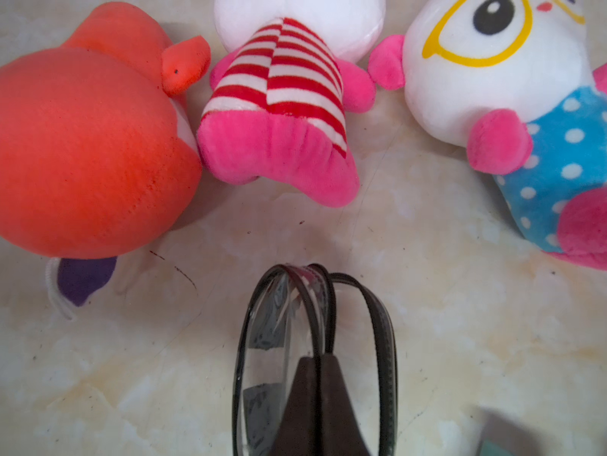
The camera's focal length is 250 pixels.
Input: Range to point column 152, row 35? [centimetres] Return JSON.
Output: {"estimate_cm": 18.5}
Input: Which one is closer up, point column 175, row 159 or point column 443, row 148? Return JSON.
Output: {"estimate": "point column 175, row 159"}
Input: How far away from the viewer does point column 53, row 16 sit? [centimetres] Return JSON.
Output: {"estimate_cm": 28.0}
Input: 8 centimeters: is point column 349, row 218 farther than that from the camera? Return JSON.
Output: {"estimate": true}
